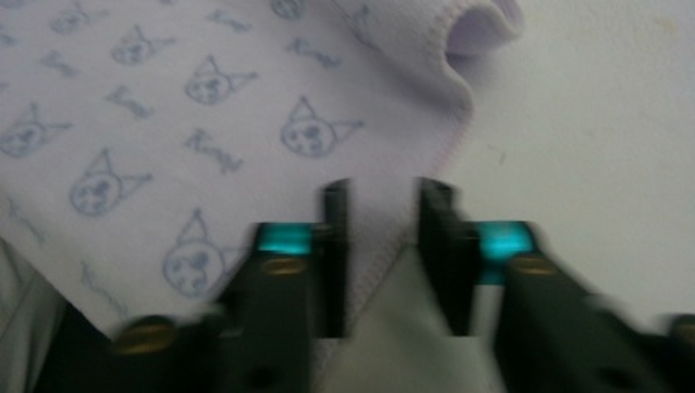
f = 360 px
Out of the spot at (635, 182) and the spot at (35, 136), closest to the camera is the spot at (635, 182).
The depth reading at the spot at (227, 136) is 12.6 centimeters.
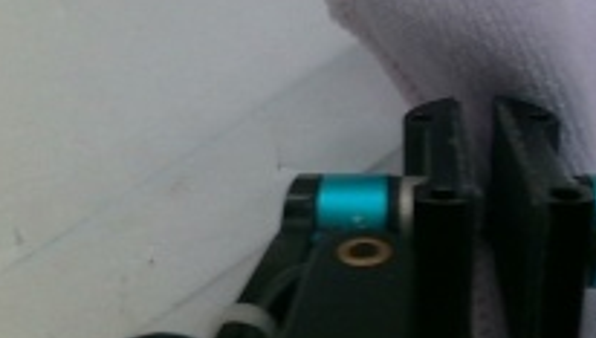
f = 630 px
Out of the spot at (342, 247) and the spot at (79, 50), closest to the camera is the spot at (342, 247).
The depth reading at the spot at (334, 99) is 12.8 centimeters.
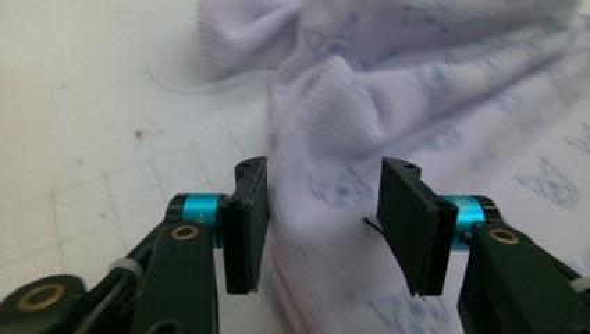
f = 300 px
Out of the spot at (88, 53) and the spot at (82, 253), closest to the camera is the spot at (82, 253).
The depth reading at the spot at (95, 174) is 13.1 centimeters.
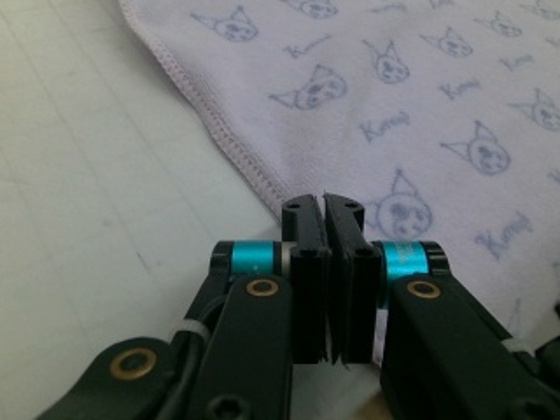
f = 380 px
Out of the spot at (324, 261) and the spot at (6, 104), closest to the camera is the spot at (324, 261).
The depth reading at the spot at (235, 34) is 17.0 centimeters.
